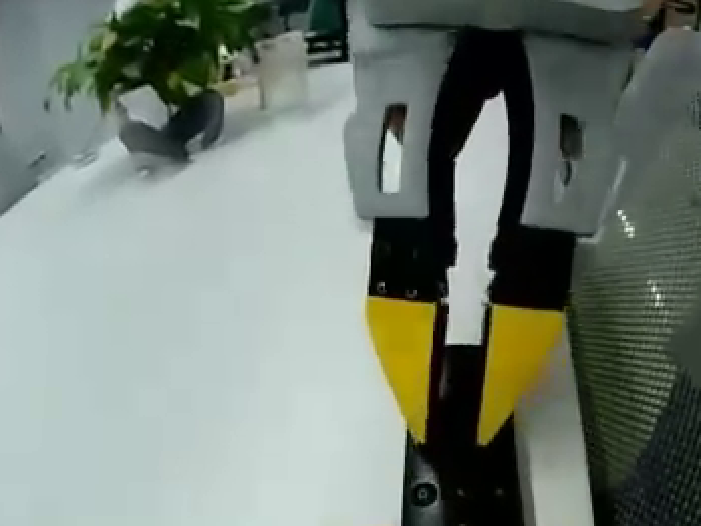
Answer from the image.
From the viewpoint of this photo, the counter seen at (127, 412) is 19 cm away.
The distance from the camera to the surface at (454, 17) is 11 cm.
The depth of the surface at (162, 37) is 55 cm.
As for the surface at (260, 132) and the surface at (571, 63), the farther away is the surface at (260, 132).
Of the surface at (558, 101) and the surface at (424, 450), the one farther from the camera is the surface at (424, 450).
